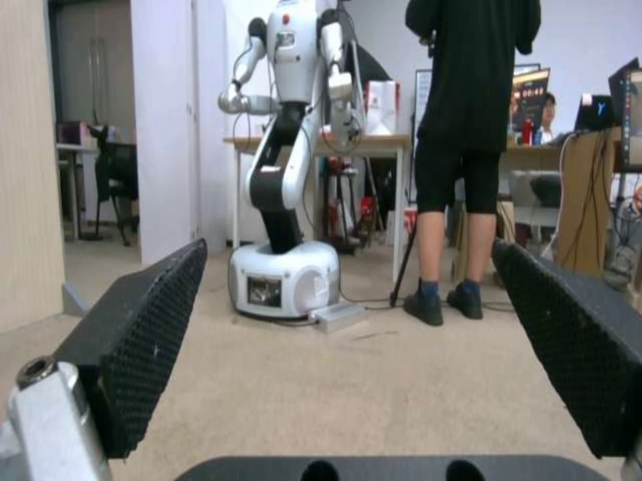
**Question:** which one is more distant the spot at (x=593, y=172) or the spot at (x=73, y=371)
**Answer:** the spot at (x=593, y=172)

**Question:** Let me know whether the spot at (x=437, y=270) is farther from the camera than 2 feet.
**Answer:** yep

**Question:** Guess how far the spot at (x=586, y=219) is from the lens.
**Answer:** 4.6 feet

